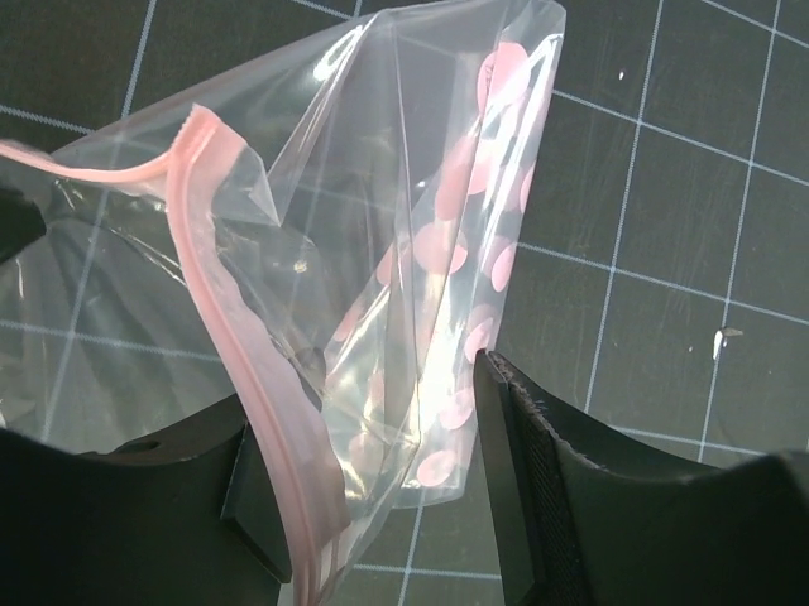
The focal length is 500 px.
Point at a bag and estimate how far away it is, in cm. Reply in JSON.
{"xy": [287, 236], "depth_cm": 28.8}
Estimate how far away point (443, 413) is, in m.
0.308
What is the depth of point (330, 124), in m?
0.294
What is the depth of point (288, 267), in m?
0.288
